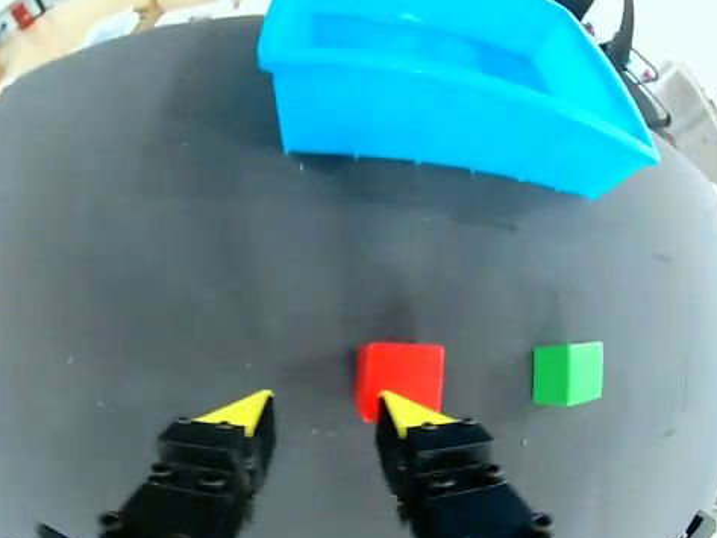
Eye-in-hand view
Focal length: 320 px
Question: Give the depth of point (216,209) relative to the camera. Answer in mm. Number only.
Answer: 149

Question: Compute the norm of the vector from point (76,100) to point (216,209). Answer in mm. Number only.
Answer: 190

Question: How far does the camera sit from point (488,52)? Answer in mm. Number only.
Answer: 214

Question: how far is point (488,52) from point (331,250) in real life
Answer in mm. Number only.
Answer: 230

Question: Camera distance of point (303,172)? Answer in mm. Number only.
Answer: 161

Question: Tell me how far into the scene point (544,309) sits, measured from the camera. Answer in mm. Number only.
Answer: 160

